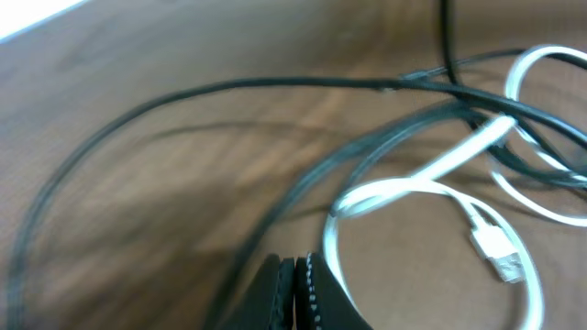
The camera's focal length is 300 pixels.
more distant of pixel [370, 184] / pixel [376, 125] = Pixel [376, 125].
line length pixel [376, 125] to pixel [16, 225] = 0.234 m.
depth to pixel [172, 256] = 0.160 m.
